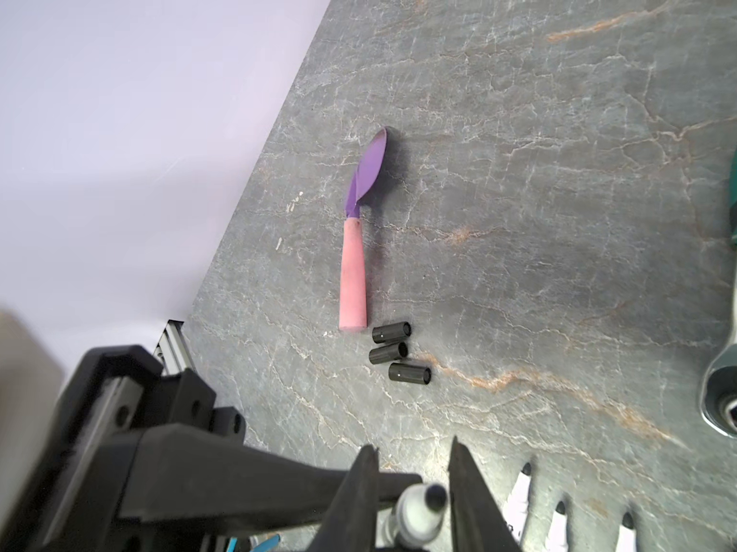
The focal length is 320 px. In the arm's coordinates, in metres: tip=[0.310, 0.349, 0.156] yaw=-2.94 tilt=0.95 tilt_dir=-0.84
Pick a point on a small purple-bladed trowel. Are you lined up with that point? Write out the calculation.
Small purple-bladed trowel: at (352, 270)
Spot straight below the gripper: (539, 428)
Offset right in the picture ≈ -0.147 m
Offset up in the picture ≈ 0.120 m
Picture right, in the arm's axes = (cos(yaw), sin(yaw)) = (cos(-2.94), sin(-2.94)) = (-0.980, -0.200)
Picture up, in the arm's axes = (-sin(yaw), cos(yaw)) = (0.200, -0.980)
Move = offset right * picture right + offset up * picture up = -0.147 * (-0.980, -0.200) + 0.120 * (0.200, -0.980) = (0.168, -0.088) m
Goal = tip + move = (0.310, 0.349) + (0.168, -0.088) = (0.478, 0.261) m
Length of the move = sqrt(0.168^2 + (-0.088)^2) = 0.190 m
Lined up (within 0.02 m)? 0.190 >= 0.02, so no
